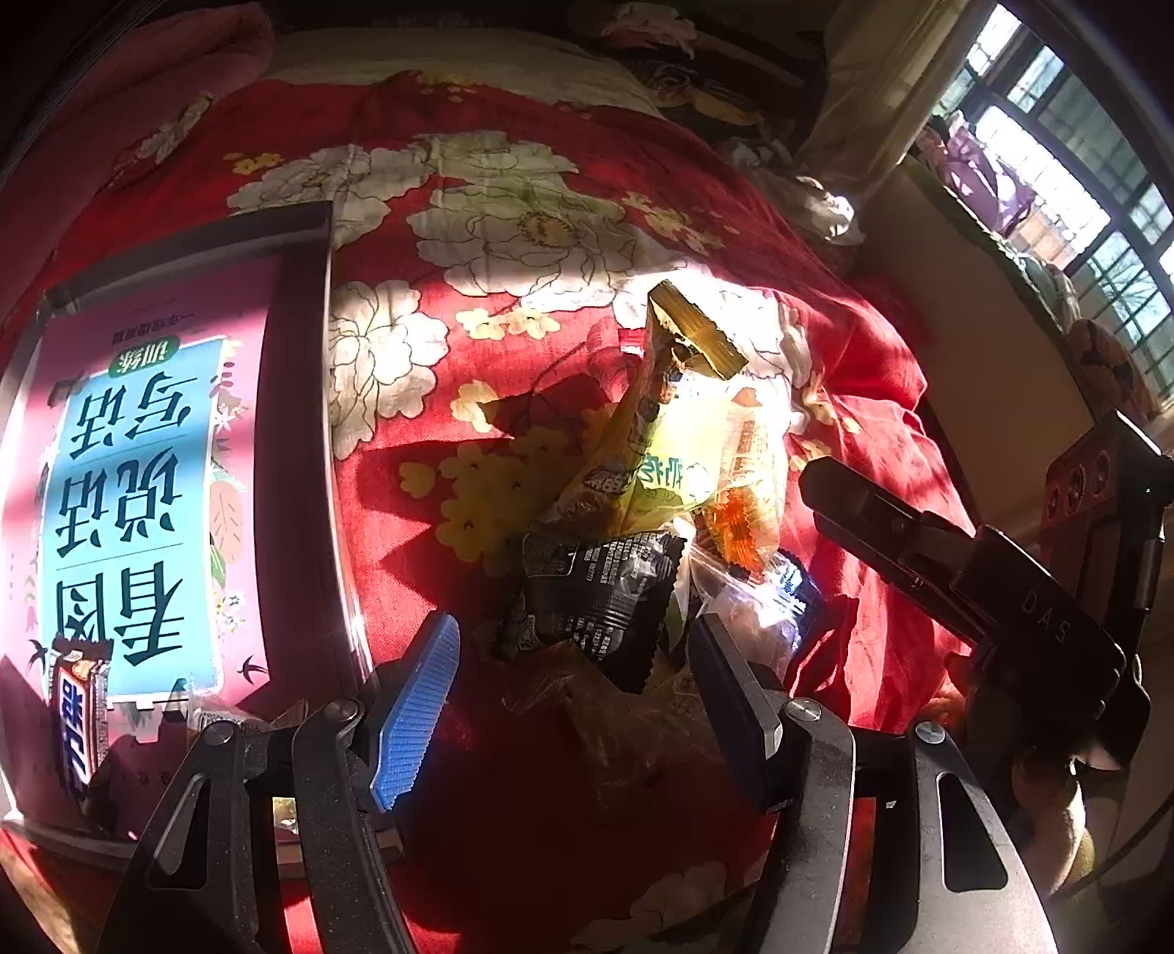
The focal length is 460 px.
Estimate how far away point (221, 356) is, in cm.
16.1
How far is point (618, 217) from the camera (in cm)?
27.8
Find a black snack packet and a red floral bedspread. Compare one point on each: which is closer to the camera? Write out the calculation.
Black snack packet: pixel (601, 597), depth ≈ 13.4 cm
Red floral bedspread: pixel (507, 230), depth ≈ 25.0 cm
Compare the depths: 13.4 < 25.0
Closer to the camera: black snack packet
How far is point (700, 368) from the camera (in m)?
0.14
